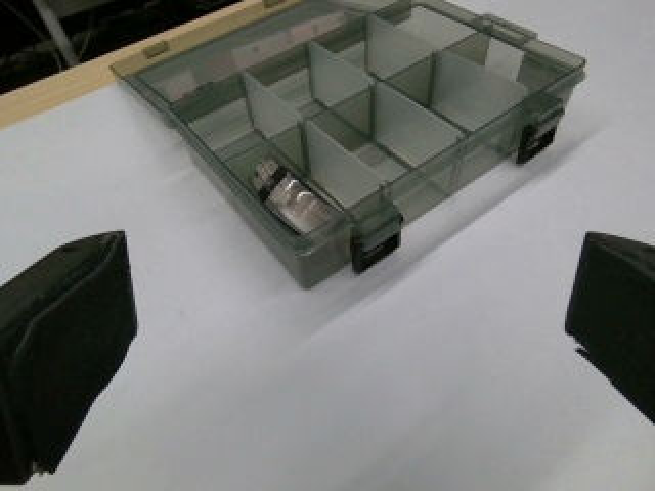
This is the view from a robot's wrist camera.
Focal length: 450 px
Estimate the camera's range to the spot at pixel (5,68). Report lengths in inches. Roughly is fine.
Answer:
60 in
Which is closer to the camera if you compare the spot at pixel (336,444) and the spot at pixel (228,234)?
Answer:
the spot at pixel (336,444)
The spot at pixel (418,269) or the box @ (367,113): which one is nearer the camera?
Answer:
the spot at pixel (418,269)
